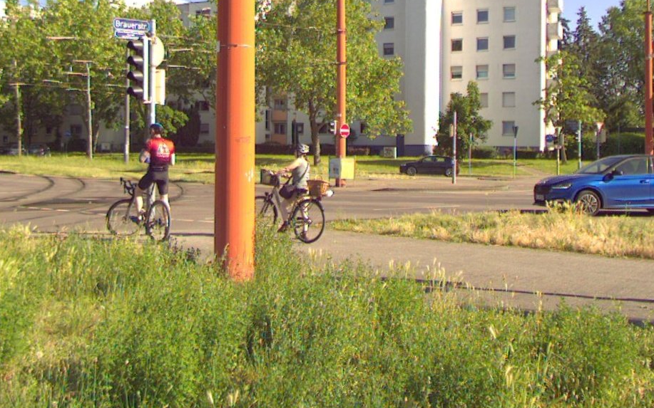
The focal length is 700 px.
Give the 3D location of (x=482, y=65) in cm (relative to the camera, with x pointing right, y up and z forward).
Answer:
(1583, 1369, 7243)

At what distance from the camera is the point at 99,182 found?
96.8ft

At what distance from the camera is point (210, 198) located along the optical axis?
7.64m

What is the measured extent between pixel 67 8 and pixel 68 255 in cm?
5964

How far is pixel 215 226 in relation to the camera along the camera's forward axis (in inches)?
297

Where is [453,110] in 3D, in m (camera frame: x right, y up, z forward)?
(10.86, 7.78, 61.08)

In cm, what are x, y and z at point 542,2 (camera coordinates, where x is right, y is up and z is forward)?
(2202, 2002, 7266)

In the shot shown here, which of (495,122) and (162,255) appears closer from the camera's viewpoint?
(162,255)

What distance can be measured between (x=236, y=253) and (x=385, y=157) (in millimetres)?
56674

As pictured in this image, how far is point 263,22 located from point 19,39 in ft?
67.5

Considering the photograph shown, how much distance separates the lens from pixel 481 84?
7242 centimetres

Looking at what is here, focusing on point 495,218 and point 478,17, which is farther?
point 478,17

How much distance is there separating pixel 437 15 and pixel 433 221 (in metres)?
63.6

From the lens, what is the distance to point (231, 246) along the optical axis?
24.9 feet

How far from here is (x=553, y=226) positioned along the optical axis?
12.1 meters

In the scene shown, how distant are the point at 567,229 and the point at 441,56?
210 ft

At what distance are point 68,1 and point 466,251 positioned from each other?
57756 mm

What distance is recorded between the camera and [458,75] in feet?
240

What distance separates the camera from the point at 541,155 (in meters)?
61.7

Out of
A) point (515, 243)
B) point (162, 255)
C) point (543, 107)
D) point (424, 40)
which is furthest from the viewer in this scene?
point (424, 40)

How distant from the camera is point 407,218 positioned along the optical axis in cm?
1381

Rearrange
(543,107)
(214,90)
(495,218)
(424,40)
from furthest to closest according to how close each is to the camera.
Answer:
1. (424,40)
2. (543,107)
3. (495,218)
4. (214,90)

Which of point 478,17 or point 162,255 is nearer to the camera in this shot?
point 162,255
